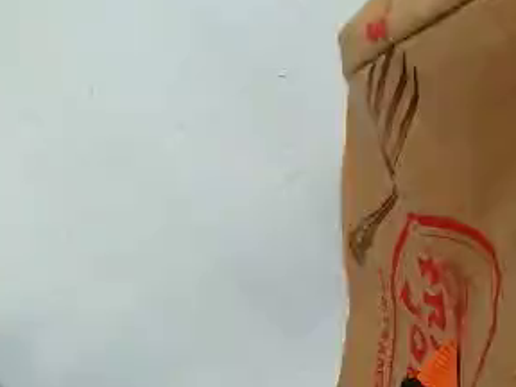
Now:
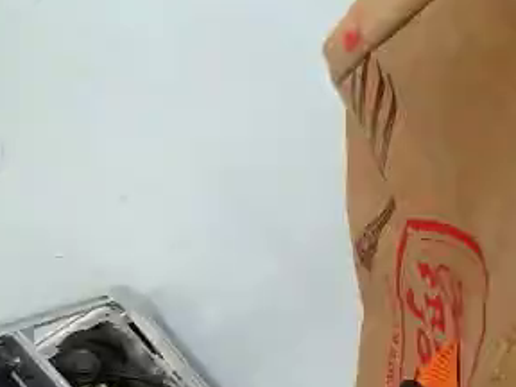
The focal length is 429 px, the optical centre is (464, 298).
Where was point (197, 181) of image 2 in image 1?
[19, 172]
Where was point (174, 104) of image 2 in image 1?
out of view
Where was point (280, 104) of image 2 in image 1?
[138, 61]
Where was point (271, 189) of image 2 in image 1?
[132, 179]
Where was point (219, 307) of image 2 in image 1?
[67, 348]
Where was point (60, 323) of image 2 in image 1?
out of view
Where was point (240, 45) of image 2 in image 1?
out of view
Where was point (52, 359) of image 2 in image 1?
out of view
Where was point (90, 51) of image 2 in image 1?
out of view
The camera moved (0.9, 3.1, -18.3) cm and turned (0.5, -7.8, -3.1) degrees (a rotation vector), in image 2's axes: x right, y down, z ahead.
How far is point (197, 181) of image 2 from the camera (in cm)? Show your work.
Same point in image 1: (19, 172)
Lens distortion: too large to triangulate
Estimated depth ~ 81.8 cm
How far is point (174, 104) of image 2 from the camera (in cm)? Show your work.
Same point in image 1: out of view, so can't triangulate
Estimated depth ~ 79.0 cm
